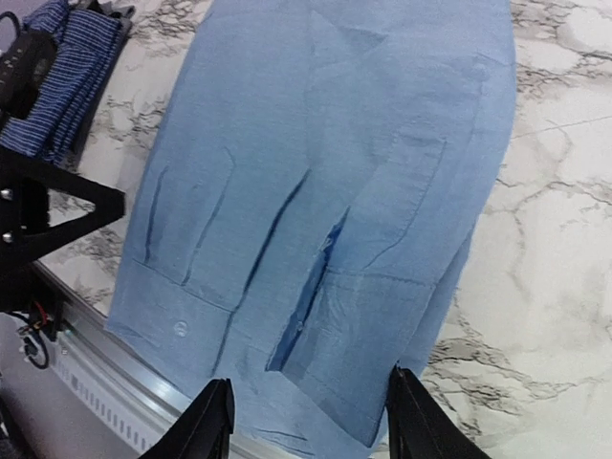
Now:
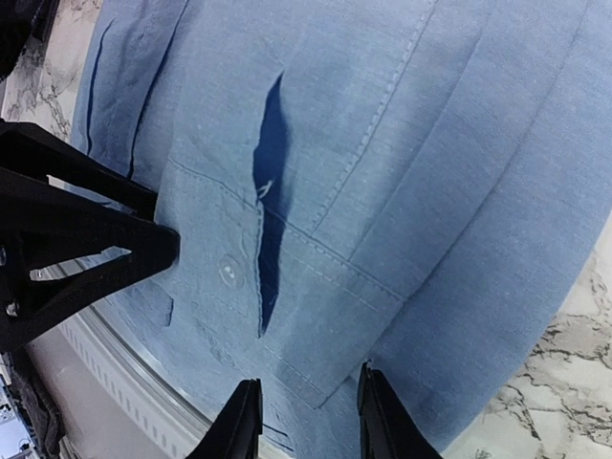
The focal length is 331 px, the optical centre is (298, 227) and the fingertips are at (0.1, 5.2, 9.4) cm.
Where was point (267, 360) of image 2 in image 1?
[287, 389]
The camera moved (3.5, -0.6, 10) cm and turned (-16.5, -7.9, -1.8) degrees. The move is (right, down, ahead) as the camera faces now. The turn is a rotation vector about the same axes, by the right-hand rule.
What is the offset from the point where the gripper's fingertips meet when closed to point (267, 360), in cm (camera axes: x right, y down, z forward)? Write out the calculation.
Match in image 1: (287, 389)
Lens distortion: too large to triangulate
Estimated depth ≈ 12.1 cm
Right of the camera ≈ -1.2 cm
Down from the camera ≈ 5.2 cm
From the fingertips = (right, down, depth) − fingertips = (-1.2, 5.2, 12.1) − (0.1, 5.2, 9.4) = (-1.3, 0.0, 2.7) cm
Between the fingers? no
